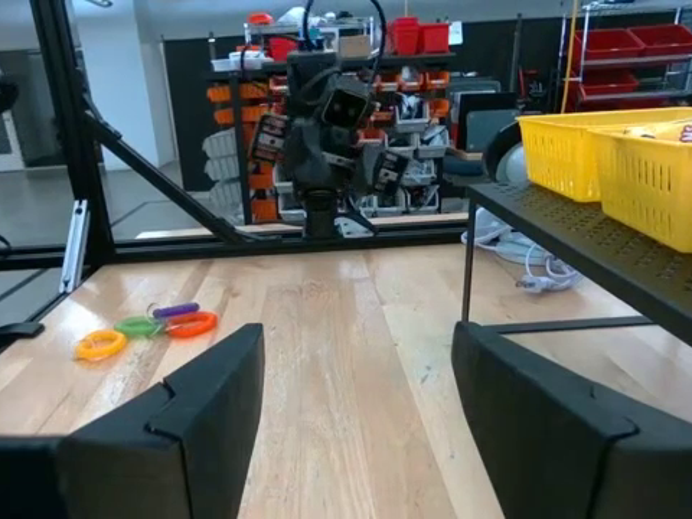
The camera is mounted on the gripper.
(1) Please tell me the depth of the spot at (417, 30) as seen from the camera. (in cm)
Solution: About 217.7 cm
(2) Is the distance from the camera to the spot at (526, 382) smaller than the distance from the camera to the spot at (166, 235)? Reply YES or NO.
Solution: YES
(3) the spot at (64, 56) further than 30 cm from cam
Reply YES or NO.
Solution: YES
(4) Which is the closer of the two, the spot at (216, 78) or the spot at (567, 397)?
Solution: The spot at (567, 397)
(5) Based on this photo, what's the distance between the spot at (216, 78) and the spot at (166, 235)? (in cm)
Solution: About 206.5 cm
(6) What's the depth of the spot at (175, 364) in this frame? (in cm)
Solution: About 44.6 cm
